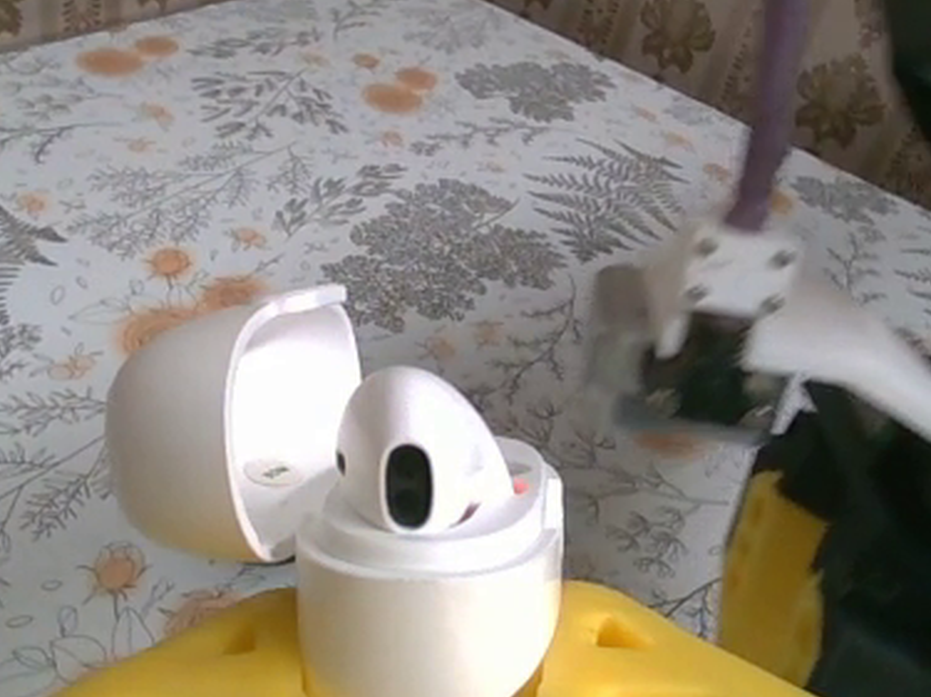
Judging by the image, how wide do you think the white earbud at column 420, row 452 is, in inches?
0.5 in.
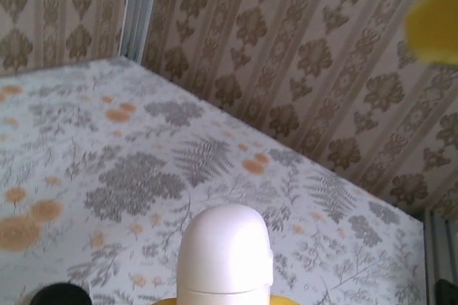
Judging by the image, how wide do you think the lid at column 225, row 257 is, in inches?
0.8 in.
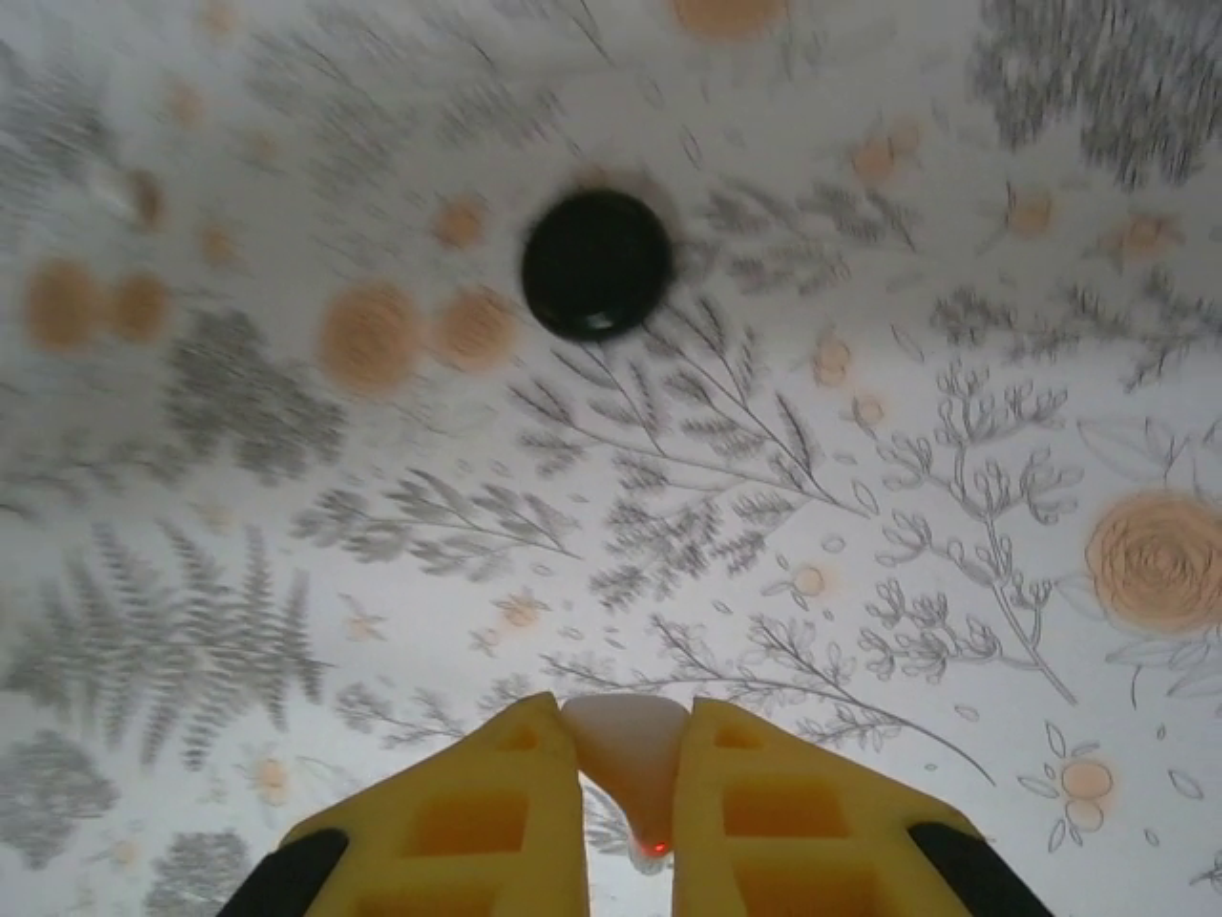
Judging by the image, how wide do you think the black round disc at column 600, row 253 is, in inches?
1.9 in.
